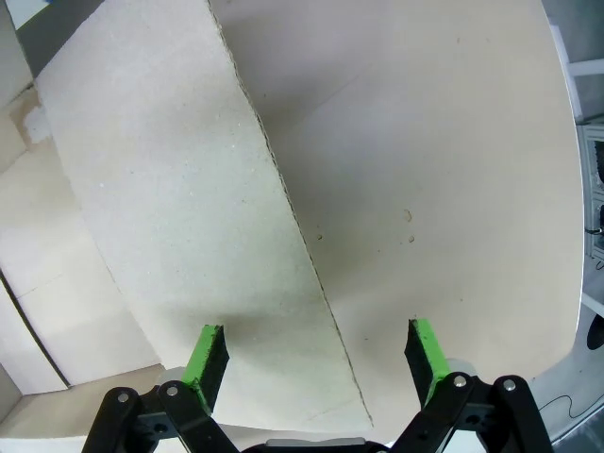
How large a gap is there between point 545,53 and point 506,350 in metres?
0.33

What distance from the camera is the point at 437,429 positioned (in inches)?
2.96

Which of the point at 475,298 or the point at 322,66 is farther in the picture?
the point at 475,298

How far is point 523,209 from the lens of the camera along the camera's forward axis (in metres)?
0.28

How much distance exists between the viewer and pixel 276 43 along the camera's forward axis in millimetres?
234

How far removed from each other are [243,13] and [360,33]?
0.09 m

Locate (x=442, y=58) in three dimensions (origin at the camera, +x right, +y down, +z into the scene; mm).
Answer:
(117, -148, 242)

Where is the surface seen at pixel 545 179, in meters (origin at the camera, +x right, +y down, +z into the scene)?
(0.245, -0.055, 0.278)

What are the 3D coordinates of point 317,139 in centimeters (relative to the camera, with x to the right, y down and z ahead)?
(1.2, -7.5, 25.9)

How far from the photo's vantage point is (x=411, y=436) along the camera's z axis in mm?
74

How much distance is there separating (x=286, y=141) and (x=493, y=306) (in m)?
0.27

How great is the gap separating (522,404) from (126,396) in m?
0.12

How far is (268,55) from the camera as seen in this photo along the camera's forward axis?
9.32 inches

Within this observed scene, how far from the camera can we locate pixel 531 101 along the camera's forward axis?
0.833 feet

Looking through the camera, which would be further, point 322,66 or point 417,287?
point 417,287

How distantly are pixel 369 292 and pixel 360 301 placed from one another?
0.47 inches

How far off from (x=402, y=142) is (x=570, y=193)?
0.21m

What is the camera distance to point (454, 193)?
27.7 cm

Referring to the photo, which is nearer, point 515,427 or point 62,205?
point 515,427

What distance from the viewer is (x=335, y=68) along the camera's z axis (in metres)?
0.24

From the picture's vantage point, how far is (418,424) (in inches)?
3.07

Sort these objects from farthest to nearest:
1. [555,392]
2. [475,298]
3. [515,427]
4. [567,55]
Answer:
[555,392] > [567,55] > [475,298] > [515,427]

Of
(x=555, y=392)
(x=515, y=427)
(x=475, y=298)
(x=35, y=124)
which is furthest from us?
(x=555, y=392)
